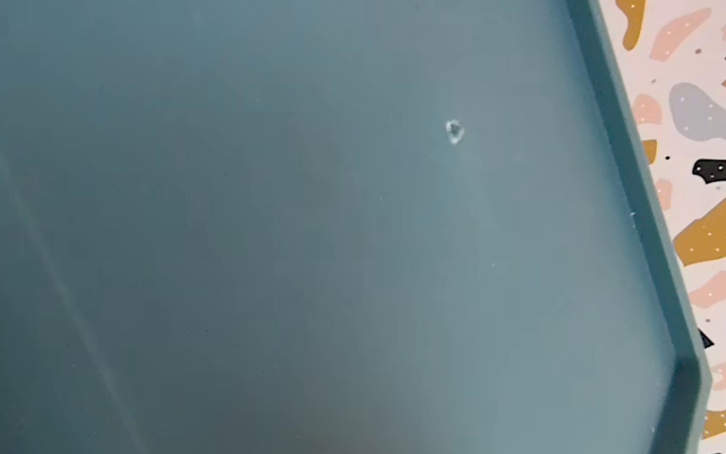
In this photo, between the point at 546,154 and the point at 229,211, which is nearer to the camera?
the point at 229,211

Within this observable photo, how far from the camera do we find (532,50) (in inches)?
6.60

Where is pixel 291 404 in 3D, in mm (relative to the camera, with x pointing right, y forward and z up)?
(-9, 75, -21)

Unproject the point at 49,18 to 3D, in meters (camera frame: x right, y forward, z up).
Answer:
(-0.029, 0.054, 0.018)

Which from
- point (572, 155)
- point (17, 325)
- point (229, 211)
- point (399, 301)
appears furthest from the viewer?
point (572, 155)

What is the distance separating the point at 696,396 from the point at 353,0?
165mm

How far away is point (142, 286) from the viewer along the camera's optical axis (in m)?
0.059

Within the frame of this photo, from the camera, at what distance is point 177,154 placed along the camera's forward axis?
6.5 centimetres

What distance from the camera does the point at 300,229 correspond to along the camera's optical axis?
3.19 inches

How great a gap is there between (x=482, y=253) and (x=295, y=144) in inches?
2.12

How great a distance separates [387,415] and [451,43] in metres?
0.069

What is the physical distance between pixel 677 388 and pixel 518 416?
0.107m

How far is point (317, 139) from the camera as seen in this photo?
87 millimetres

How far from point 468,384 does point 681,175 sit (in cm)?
59.0

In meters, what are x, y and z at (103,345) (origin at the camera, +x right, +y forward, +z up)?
(-0.025, 0.055, -0.011)

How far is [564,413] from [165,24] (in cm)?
11.6

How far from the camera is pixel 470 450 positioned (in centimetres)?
10.9

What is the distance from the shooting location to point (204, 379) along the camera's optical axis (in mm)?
64

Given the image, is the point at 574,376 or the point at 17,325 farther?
the point at 574,376

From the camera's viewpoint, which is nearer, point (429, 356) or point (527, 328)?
point (429, 356)

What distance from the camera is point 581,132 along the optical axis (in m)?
0.190

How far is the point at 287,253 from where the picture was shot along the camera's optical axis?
78 millimetres

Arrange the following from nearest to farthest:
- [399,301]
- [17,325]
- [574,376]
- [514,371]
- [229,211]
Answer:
1. [17,325]
2. [229,211]
3. [399,301]
4. [514,371]
5. [574,376]
